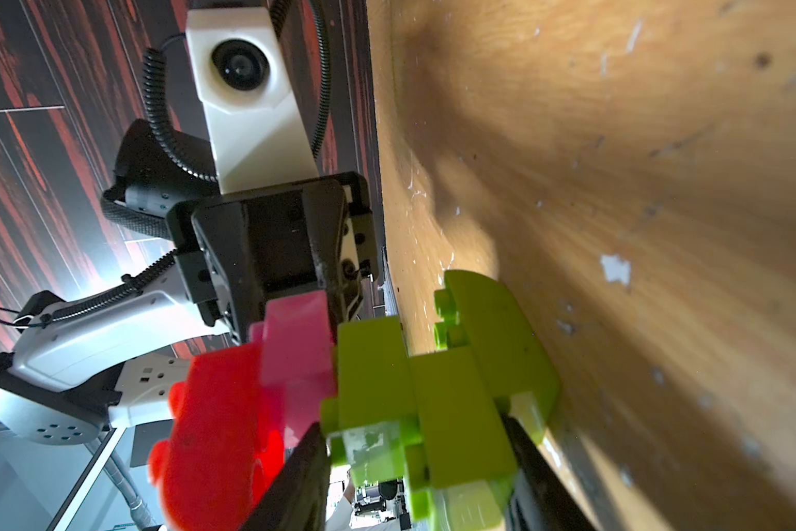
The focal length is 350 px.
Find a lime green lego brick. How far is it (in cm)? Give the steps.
Pixel: (466, 444)
Edges: (419, 424), (496, 409)
Size in the image = √((496 − 419)² + (424 − 409)²) = 78 px
Physical size ≈ 1.8 cm
Distance = focal length × physical size / size in the image = 350 × 1.8 / 78 = 8.1 cm
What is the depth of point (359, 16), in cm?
58.9
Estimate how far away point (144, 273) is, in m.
0.284
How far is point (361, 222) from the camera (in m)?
0.195
